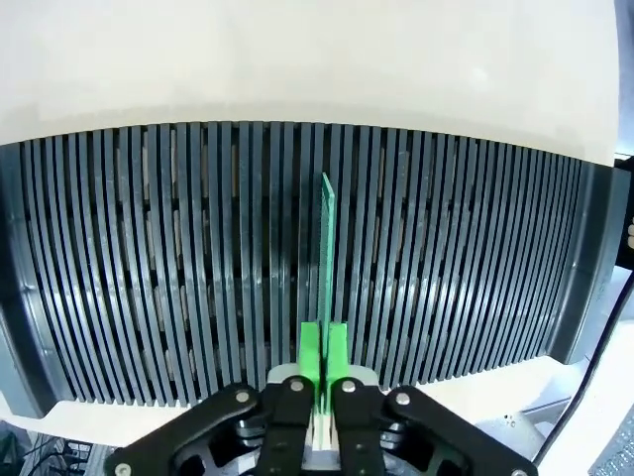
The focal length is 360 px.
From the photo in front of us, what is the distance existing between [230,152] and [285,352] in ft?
0.410

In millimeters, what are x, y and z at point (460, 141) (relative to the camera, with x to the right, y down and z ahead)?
(86, -64, 195)

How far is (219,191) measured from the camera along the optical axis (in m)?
0.180

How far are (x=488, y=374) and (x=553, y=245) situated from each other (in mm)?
136

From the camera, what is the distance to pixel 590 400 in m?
0.394

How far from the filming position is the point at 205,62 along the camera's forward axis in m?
0.174

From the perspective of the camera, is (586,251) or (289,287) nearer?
(289,287)

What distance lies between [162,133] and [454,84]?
0.181m

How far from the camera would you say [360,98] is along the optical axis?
198 mm

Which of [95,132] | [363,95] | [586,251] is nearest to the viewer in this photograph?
[95,132]

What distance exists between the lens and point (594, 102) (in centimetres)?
23.0

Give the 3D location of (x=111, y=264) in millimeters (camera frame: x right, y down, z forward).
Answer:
(-115, 9, 175)

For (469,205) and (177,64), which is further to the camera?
(469,205)

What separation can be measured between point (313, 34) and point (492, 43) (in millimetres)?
130

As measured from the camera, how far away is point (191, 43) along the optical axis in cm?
16.8

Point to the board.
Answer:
(326, 253)

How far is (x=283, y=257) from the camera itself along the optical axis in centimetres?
19.5

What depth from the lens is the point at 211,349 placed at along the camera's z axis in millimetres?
204
